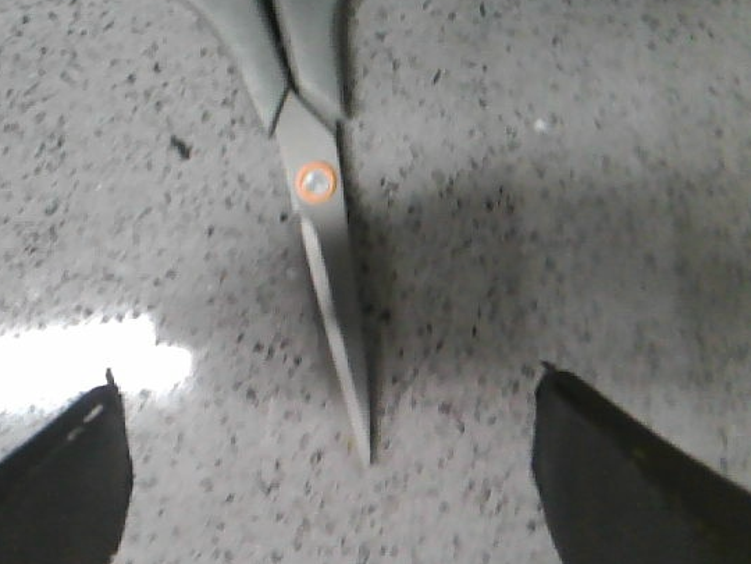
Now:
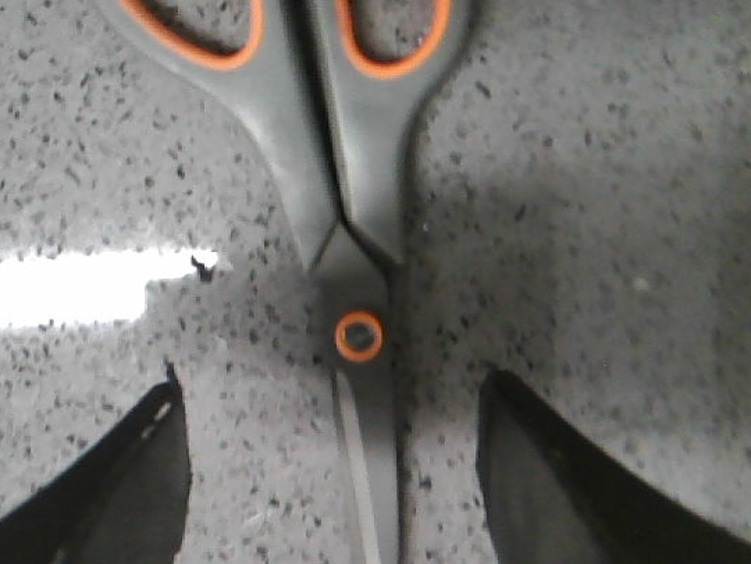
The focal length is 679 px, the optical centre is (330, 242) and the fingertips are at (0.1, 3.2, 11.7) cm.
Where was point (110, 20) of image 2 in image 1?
out of view
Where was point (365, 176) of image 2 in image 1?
[306, 45]
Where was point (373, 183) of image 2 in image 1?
[313, 50]
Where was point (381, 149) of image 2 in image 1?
[318, 23]
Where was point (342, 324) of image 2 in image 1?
[301, 174]
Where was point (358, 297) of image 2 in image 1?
[311, 150]
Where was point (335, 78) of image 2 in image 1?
out of view
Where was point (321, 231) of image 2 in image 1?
[276, 97]
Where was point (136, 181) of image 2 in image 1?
[121, 79]
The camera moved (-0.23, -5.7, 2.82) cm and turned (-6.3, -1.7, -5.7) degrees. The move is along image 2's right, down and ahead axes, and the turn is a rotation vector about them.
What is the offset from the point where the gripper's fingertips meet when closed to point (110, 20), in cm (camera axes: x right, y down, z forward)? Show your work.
Same point in image 1: out of view, so can't triangulate
Depth ~ 14.2 cm
Right of the camera = (x - centre x) * depth / focal length = (110 - 330) * 14.2 / 679 = -4.6 cm
Down from the camera = (y - centre y) * depth / focal length = (20 - 242) * 14.2 / 679 = -4.6 cm
From the fingertips = (right, down, depth) - fingertips = (-4.6, -4.6, 14.2) - (0.1, 3.2, 11.7) = (-4.7, -7.8, 2.5) cm
If I closed now, would that point be between the fingertips? no
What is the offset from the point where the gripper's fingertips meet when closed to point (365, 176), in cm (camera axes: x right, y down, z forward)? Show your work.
Same point in image 1: (306, 45)
Lens distortion: small
With the camera's turn undone = (306, 45) rotated by (6.3, 1.7, 5.7) degrees = (350, -39)
Shift in y = -39 - 176 = -215 px
Pixels from centre = -39 - 242 = -281 px
Depth = (focal length * move down - pixels from centre * move ahead) / shift = (679 * (-5.7) - (-281) * 2.82) / (-215) = (-3870.3 - (-792.42)) / (-215) = -3077.88 / (-215) = 14.3 cm
Right of the camera = (x - centre x) * depth / focal length = (365 - 330) * 14.3 / 679 = 0.7 cm
Down from the camera = (y - centre y) * depth / focal length = (176 - 242) * 14.3 / 679 = -1.4 cm
From the fingertips = (right, down, depth) - fingertips = (0.7, -1.4, 14.3) - (0.1, 3.2, 11.7) = (0.6, -4.6, 2.6) cm
If I closed now, would that point be between the fingertips? no
